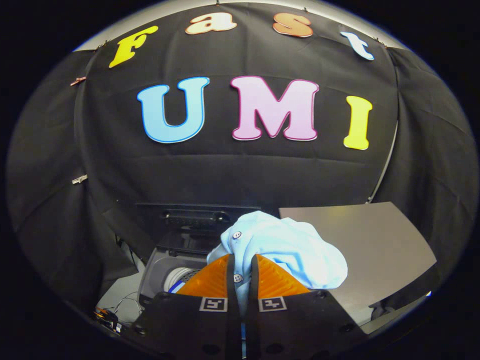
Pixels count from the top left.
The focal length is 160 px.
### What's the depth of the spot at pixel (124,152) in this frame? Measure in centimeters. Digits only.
64.9

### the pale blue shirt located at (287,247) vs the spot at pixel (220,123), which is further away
spot at pixel (220,123)

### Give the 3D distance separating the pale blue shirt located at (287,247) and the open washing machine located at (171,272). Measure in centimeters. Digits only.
55.3

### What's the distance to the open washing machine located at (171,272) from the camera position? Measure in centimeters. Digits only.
47.2

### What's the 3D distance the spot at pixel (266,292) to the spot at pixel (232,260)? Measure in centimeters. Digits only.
5.0

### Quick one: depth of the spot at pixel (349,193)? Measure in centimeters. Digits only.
76.8

